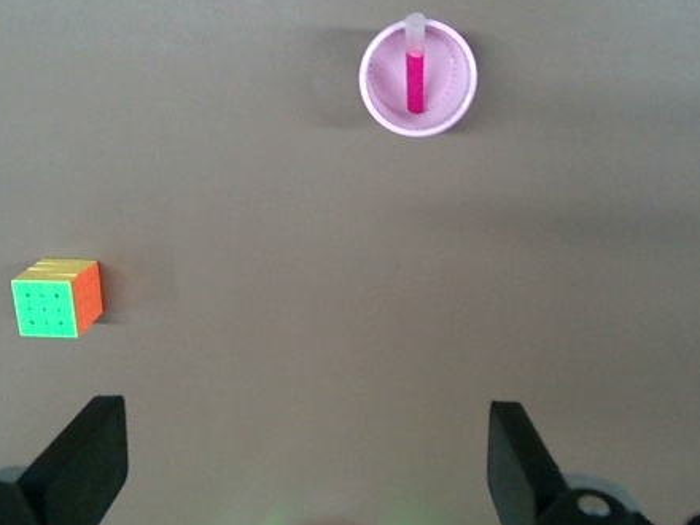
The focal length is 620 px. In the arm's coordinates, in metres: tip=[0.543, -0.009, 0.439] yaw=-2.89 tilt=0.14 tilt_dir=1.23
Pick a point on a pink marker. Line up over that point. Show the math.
Pink marker: at (414, 23)
Where the gripper would land: (370, 175)
Gap right in the picture ~ 0.038 m
Gap up in the picture ~ 0.133 m
Picture right, in the arm's axes = (cos(yaw), sin(yaw)) = (cos(-2.89), sin(-2.89)) = (-0.969, -0.249)
Picture up, in the arm's axes = (-sin(yaw), cos(yaw)) = (0.249, -0.969)
Move = gap right * picture right + gap up * picture up = 0.038 * (-0.969, -0.249) + 0.133 * (0.249, -0.969) = (-0.004, -0.138) m
Goal = tip + move = (0.543, -0.009) + (-0.004, -0.138) = (0.539, -0.147) m
Length of the move = sqrt((-0.004)**2 + (-0.138)**2) = 0.138 m
Already lined up (within 0.02 m)? 0.138 >= 0.02, so no
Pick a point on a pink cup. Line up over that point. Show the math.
Pink cup: at (457, 94)
Where the gripper would land: (370, 175)
Gap right in the picture ~ 0.076 m
Gap up in the picture ~ 0.078 m
Picture right, in the arm's axes = (cos(yaw), sin(yaw)) = (cos(-2.89), sin(-2.89)) = (-0.969, -0.249)
Picture up, in the arm's axes = (-sin(yaw), cos(yaw)) = (0.249, -0.969)
Move = gap right * picture right + gap up * picture up = 0.076 * (-0.969, -0.249) + 0.078 * (0.249, -0.969) = (-0.054, -0.095) m
Goal = tip + move = (0.543, -0.009) + (-0.054, -0.095) = (0.489, -0.104) m
Length of the move = sqrt((-0.054)**2 + (-0.095)**2) = 0.109 m
Already lined up (within 0.02 m)? 0.109 >= 0.02, so no
